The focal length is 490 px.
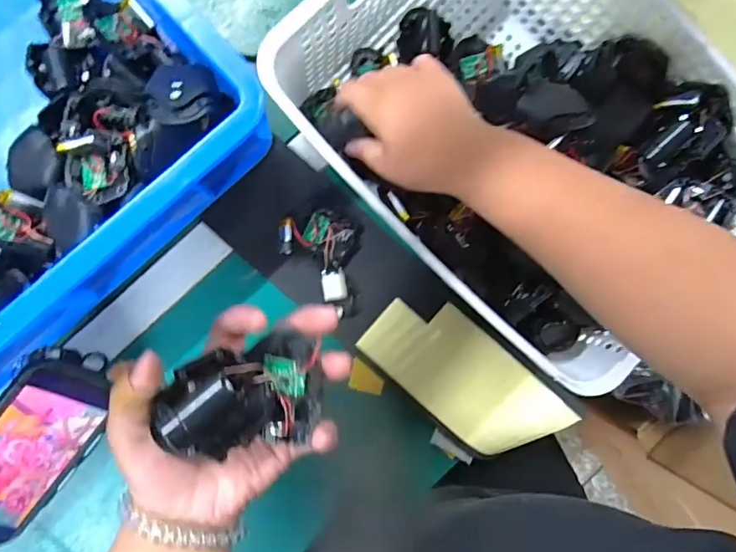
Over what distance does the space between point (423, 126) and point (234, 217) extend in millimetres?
209

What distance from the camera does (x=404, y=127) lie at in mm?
351

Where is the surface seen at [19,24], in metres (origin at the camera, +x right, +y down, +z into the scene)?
(-0.314, -0.227, 0.434)

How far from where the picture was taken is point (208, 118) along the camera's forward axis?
0.362m

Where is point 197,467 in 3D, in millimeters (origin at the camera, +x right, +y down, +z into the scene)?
(-94, 105, 268)

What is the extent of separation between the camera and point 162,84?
0.348 meters

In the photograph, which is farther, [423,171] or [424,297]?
[424,297]

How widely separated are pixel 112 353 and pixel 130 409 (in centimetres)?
23.9

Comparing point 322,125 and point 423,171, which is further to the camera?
point 322,125

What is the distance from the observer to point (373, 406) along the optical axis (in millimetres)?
475

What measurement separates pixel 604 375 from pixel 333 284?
0.234 m

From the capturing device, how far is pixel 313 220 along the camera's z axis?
17.89 inches

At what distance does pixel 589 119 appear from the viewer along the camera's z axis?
1.263 feet

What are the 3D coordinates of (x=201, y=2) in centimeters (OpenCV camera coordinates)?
(-16.3, -26.7, 47.0)

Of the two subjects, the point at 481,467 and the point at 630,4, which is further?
the point at 481,467

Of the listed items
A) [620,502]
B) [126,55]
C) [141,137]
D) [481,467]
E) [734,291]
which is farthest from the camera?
[620,502]

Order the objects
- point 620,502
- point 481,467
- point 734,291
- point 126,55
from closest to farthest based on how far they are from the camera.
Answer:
point 734,291
point 126,55
point 481,467
point 620,502

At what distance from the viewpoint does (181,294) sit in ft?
1.513

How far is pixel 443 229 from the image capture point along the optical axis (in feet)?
1.401

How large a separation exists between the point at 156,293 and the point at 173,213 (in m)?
0.081

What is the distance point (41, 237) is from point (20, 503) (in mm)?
231

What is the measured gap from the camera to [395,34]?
1.498 feet

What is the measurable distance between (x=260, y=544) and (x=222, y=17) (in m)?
0.498
